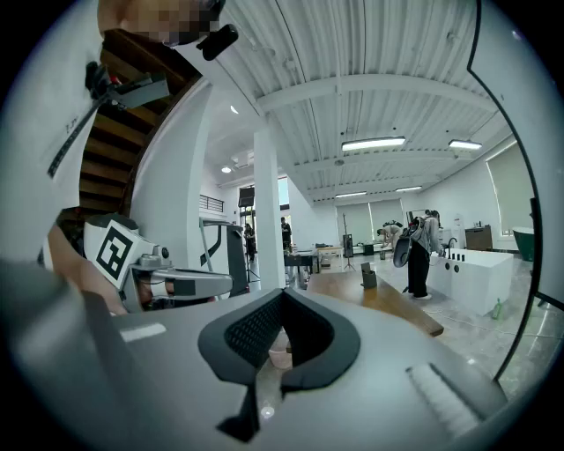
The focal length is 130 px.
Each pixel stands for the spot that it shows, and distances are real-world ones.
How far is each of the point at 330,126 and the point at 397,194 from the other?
441.8 cm

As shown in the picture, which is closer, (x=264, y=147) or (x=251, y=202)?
(x=264, y=147)

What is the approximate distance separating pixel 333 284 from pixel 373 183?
4492 mm

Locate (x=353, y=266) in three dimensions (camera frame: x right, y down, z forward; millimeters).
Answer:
(2184, 1360, 3794)

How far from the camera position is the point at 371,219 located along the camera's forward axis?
478.3 centimetres

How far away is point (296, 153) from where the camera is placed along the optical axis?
8.659 feet

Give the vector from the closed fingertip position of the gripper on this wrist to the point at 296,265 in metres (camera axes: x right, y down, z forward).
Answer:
(0.184, 0.559, 1.757)

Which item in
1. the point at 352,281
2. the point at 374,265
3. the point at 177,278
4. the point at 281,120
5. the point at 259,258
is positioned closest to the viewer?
the point at 177,278

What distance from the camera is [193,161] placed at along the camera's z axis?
756mm

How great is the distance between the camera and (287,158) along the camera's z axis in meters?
2.440

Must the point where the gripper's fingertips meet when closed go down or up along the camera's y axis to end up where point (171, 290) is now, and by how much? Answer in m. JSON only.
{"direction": "down", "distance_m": 0.026}

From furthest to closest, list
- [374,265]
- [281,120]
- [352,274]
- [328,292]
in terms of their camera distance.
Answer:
[374,265] → [281,120] → [352,274] → [328,292]

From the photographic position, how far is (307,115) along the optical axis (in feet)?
5.480

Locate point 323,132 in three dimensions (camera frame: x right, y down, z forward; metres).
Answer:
(0.697, -1.600, 2.027)

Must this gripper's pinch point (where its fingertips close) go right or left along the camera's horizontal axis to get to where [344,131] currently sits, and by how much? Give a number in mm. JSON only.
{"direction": "right", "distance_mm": 1060}

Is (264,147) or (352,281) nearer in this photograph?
(352,281)

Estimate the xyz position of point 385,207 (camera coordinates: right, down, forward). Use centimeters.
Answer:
(402.6, -63.0, 452.6)

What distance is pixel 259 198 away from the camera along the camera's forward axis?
1508 millimetres

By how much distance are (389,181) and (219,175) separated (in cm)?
811.2

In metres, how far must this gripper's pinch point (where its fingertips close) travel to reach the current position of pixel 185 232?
0.837

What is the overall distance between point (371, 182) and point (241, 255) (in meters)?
4.689

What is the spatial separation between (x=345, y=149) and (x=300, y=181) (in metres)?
1.772

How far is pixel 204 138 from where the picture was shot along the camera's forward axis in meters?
0.842

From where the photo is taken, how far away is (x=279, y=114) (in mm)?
1633

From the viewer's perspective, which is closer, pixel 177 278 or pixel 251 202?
pixel 177 278

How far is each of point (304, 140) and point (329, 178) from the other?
1.920m

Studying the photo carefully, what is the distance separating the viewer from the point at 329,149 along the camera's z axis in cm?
250.7
